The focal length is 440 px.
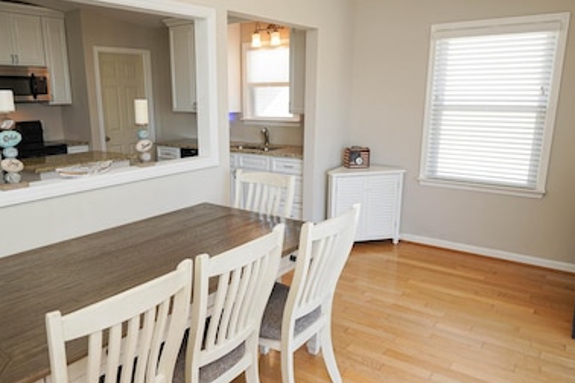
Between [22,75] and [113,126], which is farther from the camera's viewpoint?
[113,126]

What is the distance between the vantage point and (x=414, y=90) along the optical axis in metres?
4.31

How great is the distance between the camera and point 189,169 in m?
2.93

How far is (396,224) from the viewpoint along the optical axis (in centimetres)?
447

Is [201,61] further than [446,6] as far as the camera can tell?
No

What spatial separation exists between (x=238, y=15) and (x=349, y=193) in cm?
193

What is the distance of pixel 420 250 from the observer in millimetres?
4391

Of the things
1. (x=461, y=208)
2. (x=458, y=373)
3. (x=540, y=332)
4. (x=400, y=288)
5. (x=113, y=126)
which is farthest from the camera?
(x=113, y=126)

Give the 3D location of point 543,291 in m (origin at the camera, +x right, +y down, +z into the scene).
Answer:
(2.02, 0.79, 3.54)

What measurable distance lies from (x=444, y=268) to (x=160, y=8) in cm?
310

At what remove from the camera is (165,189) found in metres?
2.77

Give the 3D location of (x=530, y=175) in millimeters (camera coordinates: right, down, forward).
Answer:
(2116, -134, 3951)

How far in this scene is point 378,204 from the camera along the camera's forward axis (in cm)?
437

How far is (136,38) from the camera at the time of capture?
18.4ft

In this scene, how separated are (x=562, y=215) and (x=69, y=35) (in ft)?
17.8

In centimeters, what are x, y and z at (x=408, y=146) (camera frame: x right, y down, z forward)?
(119, -44, 444)

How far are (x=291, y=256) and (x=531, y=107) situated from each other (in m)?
2.78

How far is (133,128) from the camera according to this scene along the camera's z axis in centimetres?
584

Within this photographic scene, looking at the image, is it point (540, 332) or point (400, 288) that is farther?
point (400, 288)

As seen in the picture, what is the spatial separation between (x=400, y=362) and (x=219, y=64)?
7.33ft

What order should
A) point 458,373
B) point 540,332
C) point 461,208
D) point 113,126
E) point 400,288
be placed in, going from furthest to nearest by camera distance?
1. point 113,126
2. point 461,208
3. point 400,288
4. point 540,332
5. point 458,373

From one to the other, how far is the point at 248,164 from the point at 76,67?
239cm

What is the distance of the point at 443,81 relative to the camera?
4.19m
